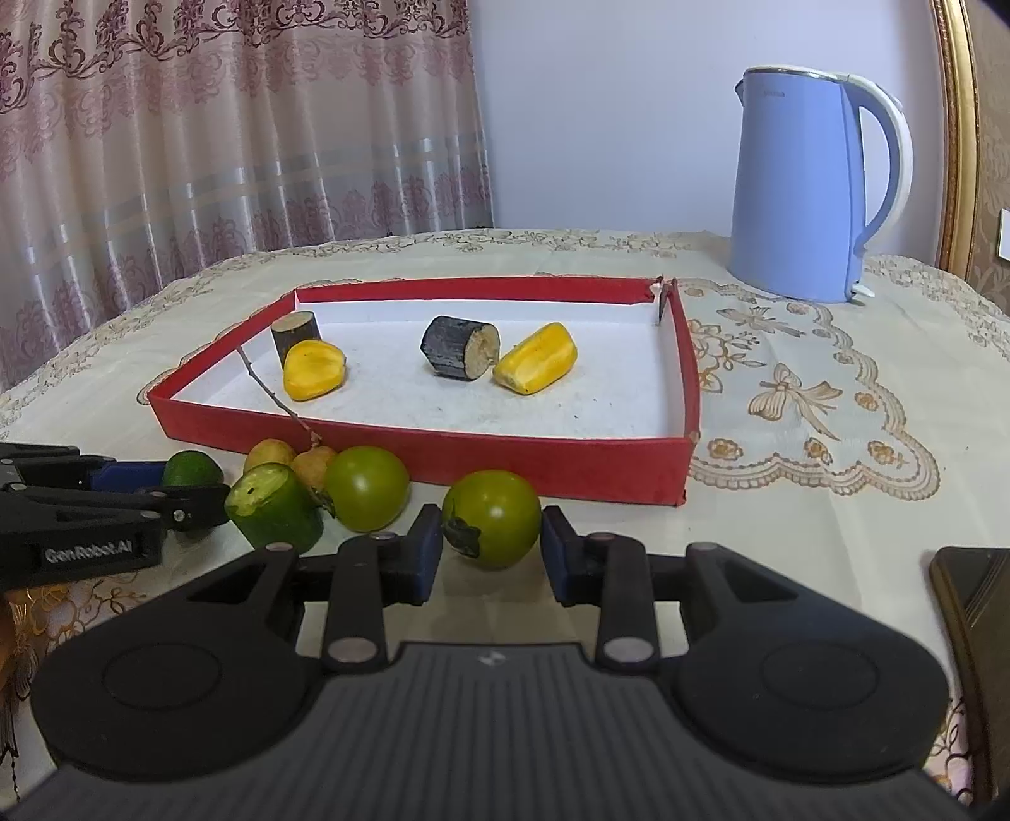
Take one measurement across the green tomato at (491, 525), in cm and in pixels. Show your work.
Physical span ≈ 3.1 cm
Opposite edges: (491, 470), (491, 569)
Apparent span = 569 − 470 = 99 px
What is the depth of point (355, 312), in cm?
39.1
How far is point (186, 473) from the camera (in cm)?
19.1
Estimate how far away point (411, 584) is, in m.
0.09
